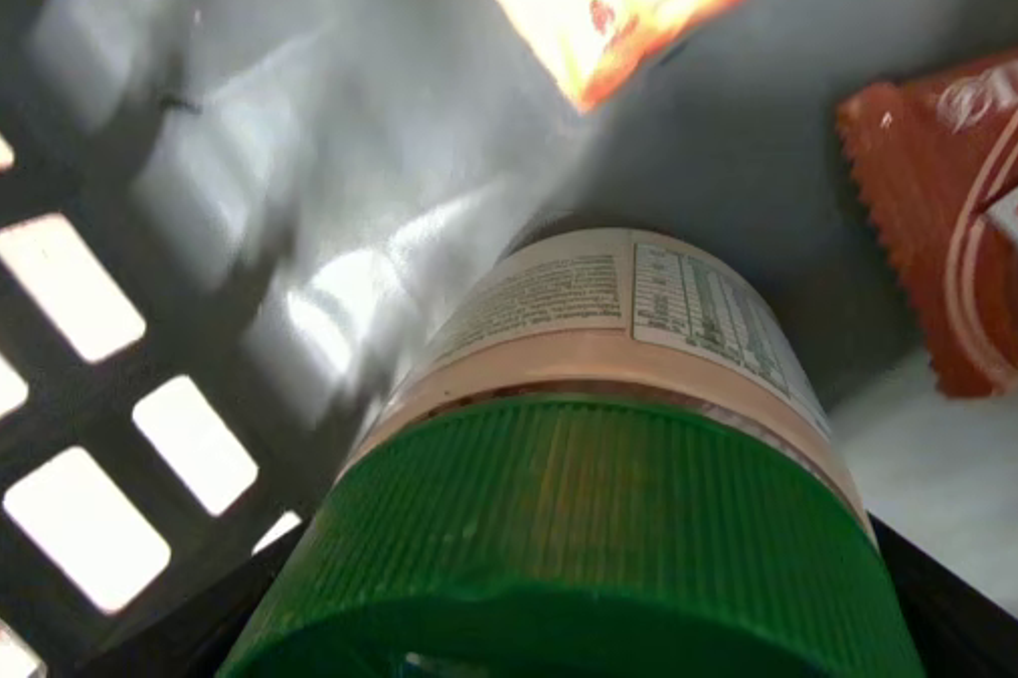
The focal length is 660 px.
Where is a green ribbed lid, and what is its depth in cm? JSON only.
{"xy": [570, 536], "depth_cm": 5.6}
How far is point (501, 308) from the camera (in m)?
0.10
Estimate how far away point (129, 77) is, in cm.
12.1
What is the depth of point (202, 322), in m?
0.13
